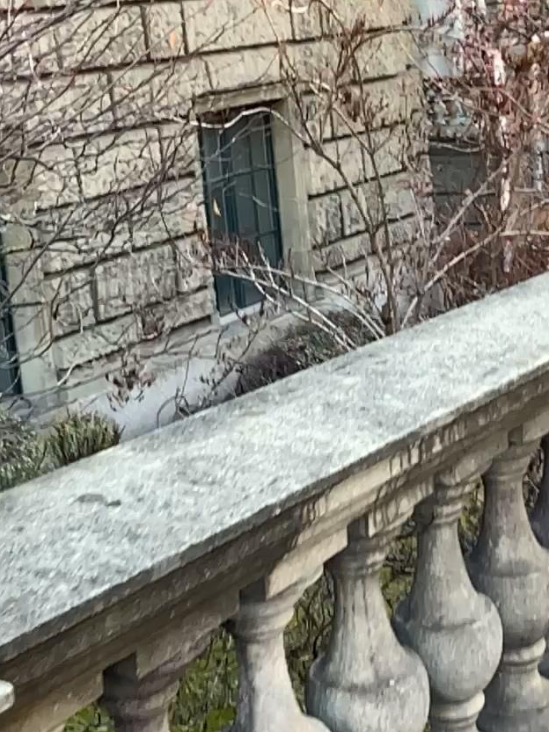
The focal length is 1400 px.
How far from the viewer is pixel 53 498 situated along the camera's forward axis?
1761 mm

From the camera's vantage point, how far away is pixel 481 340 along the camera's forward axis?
239 centimetres

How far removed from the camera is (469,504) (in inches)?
96.0

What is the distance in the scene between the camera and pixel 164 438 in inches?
77.8

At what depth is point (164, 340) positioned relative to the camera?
268 cm

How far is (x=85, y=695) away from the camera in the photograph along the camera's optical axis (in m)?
1.65

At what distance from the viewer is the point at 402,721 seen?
2400 mm

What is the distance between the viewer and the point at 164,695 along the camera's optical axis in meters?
1.90

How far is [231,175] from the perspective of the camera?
179 inches

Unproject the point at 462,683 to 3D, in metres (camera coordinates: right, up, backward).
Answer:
(0.33, -0.56, -2.50)
